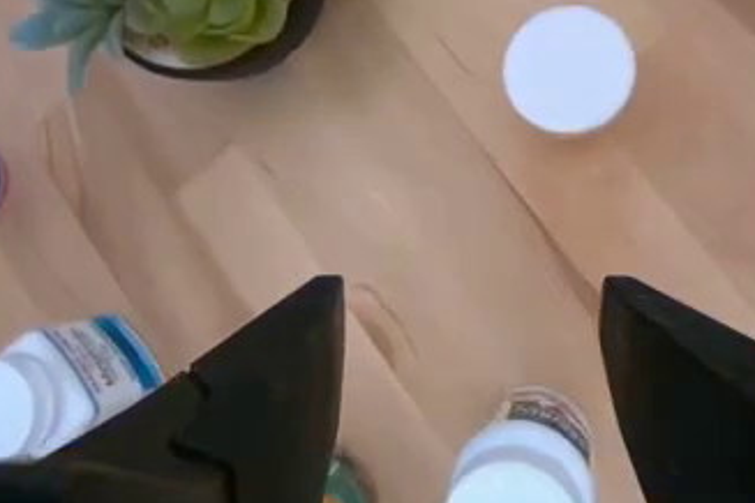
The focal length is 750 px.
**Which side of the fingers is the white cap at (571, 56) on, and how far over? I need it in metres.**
0.044 m right

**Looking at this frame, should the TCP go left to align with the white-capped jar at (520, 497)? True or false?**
false

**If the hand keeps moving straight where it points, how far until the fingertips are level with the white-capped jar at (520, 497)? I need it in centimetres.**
8.5 cm

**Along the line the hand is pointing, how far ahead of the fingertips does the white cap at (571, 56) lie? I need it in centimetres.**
16.1 cm

